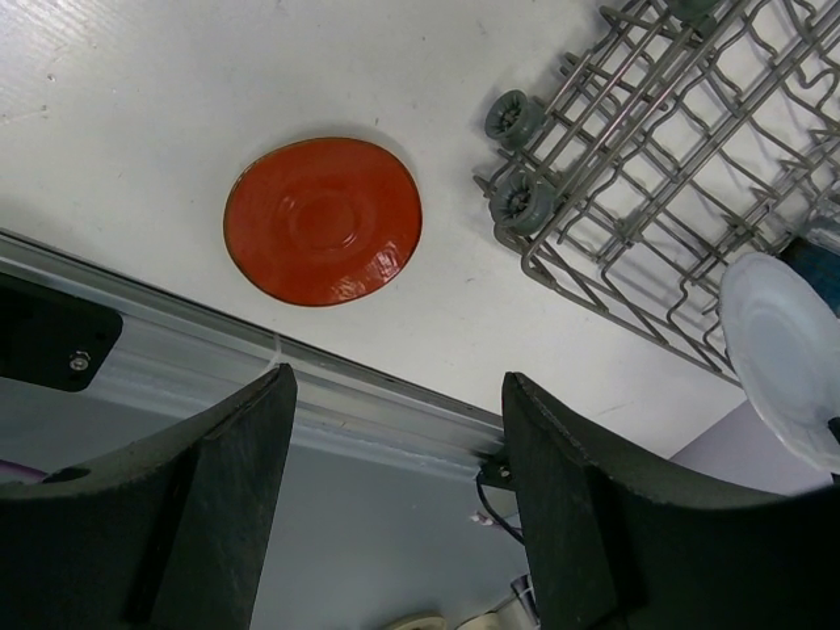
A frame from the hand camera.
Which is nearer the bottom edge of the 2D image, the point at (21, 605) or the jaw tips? The point at (21, 605)
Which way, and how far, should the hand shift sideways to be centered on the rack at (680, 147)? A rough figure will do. Right 0.20 metres
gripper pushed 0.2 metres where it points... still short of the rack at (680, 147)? Yes
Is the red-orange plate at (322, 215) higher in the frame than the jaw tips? Yes
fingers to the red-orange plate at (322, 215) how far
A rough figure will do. 0.20 metres
